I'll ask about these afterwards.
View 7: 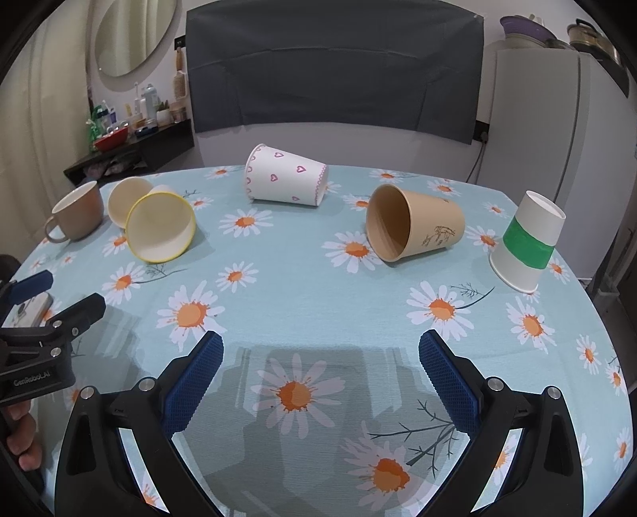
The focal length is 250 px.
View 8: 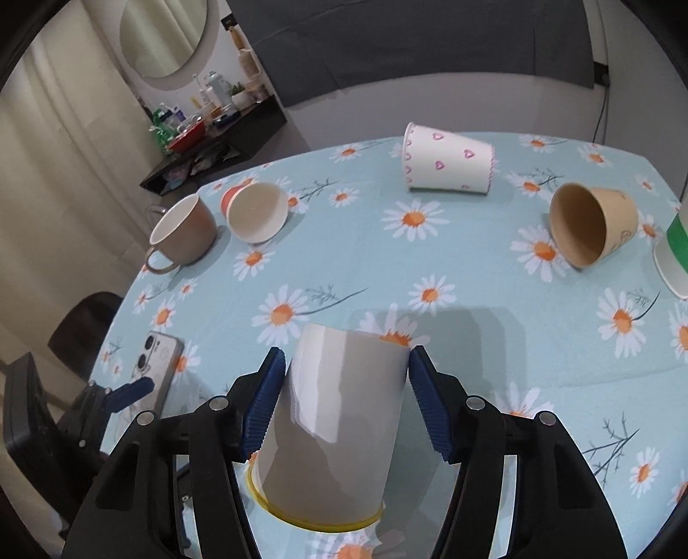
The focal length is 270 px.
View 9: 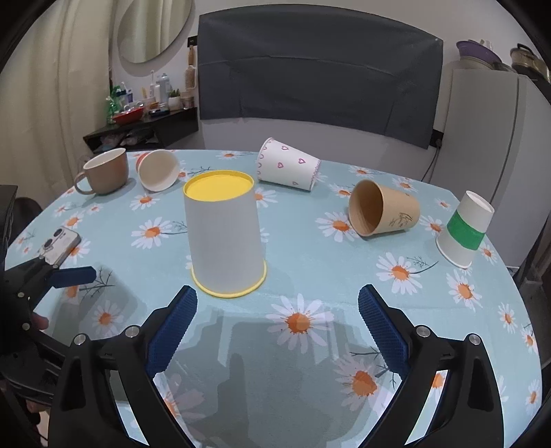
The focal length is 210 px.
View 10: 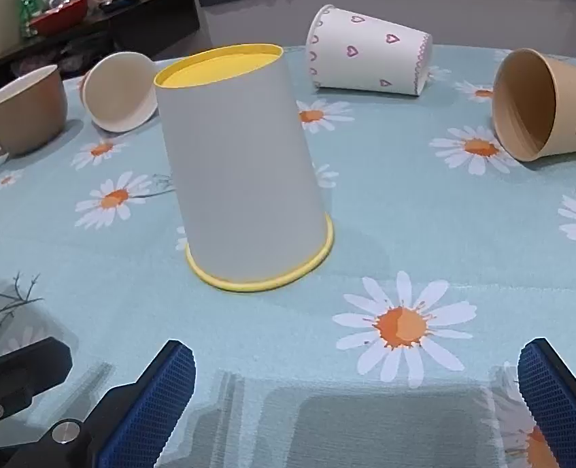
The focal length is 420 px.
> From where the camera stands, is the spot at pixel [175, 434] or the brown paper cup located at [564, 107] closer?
The spot at pixel [175, 434]
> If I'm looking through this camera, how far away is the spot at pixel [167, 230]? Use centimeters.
23.1 cm
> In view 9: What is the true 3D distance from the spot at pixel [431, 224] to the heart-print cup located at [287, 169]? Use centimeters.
26.1 cm
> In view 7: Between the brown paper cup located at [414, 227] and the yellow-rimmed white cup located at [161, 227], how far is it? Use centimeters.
23.5 cm
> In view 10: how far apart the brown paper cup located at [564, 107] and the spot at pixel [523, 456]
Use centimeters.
17.8 cm
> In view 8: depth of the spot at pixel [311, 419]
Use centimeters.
9.5 cm
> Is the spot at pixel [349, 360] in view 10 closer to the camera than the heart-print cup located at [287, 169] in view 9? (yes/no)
Yes
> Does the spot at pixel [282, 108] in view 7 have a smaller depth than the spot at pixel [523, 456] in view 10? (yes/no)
No
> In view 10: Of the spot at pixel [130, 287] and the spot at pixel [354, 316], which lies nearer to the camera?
The spot at pixel [354, 316]
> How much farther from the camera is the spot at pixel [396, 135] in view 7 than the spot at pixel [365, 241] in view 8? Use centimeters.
54.8 cm
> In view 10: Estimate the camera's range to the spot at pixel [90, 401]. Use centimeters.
15.1 cm
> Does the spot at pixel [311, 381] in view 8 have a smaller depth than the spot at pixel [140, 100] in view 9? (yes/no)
Yes
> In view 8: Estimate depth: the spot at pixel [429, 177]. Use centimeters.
23.9 cm
